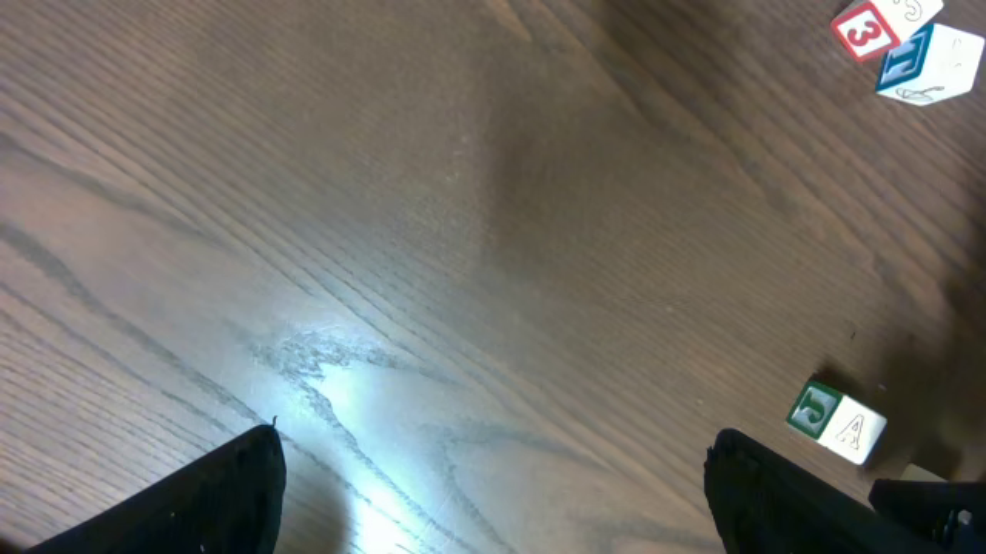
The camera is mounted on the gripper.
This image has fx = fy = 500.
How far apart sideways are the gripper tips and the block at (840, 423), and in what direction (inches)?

7.4 in to the right

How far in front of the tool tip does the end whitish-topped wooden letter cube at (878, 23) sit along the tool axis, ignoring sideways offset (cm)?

22.3 cm

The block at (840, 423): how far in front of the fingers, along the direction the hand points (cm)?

13.7 cm

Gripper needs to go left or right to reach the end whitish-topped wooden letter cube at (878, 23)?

Right

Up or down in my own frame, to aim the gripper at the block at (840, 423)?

Down

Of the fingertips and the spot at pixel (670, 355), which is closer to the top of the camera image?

The spot at pixel (670, 355)

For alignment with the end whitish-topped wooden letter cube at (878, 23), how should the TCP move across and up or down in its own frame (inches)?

7.9 in to the right, then 3.1 in up

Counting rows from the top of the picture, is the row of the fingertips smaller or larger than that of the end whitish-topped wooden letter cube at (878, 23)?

Larger

